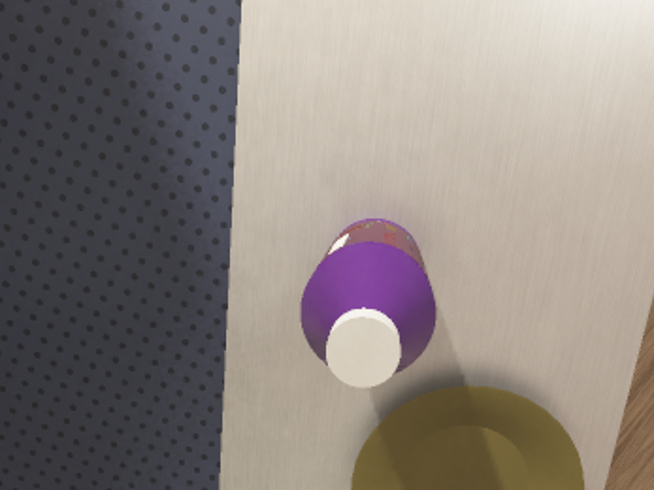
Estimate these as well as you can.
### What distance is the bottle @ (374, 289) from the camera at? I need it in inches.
10.2 inches or so.

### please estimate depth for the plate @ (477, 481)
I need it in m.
It's about 0.428 metres away.

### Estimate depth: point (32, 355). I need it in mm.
It's roughly 456 millimetres from the lens.

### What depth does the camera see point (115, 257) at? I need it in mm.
Somewhere near 438 millimetres.

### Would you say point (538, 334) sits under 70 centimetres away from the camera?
Yes.

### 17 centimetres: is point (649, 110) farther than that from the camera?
Yes.

